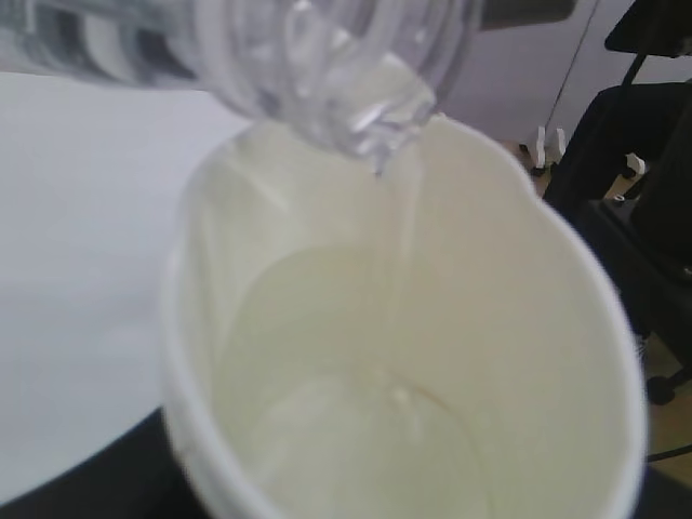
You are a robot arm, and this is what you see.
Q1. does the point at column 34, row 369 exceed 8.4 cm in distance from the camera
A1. yes

